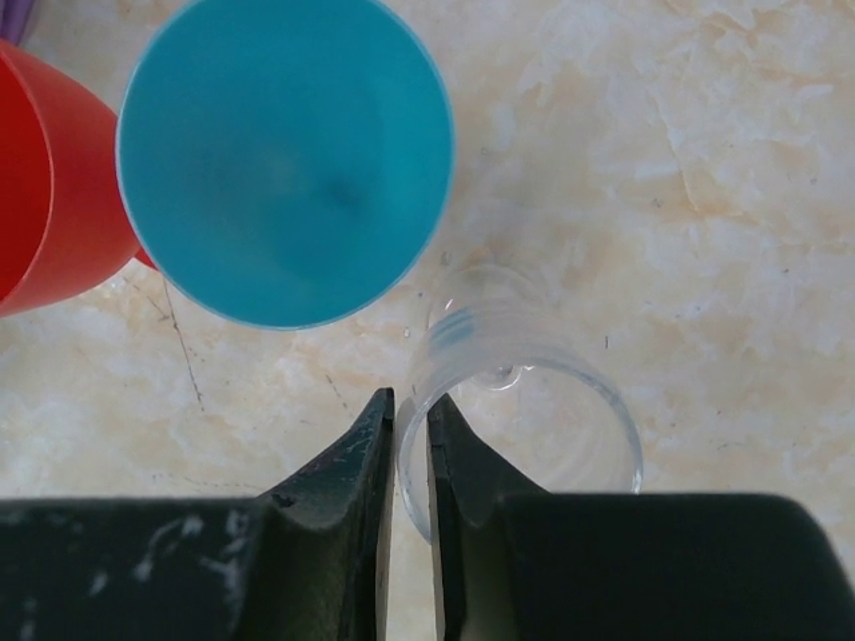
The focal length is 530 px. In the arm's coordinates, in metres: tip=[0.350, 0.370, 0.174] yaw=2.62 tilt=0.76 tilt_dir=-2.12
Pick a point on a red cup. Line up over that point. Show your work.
Red cup: pixel (67, 234)
Spot straight below the gripper: (410, 329)
Offset right in the image: about -0.090 m
Offset up in the image: about 0.044 m
Image right, in the arm's axes = (cos(yaw), sin(yaw)) = (cos(2.62), sin(2.62)) = (-0.867, 0.498)
Image up, in the arm's axes = (-sin(yaw), cos(yaw)) = (-0.498, -0.867)
Move = offset right * image right + offset up * image up = -0.090 * (-0.867, 0.498) + 0.044 * (-0.498, -0.867) = (0.056, -0.083) m
Target = tip + move = (0.350, 0.370) + (0.056, -0.083) = (0.406, 0.287) m
Distance to move = sqrt(0.056^2 + (-0.083)^2) = 0.100 m
Lined up to begin with (within 0.02 m)? 0.100 >= 0.02, so no
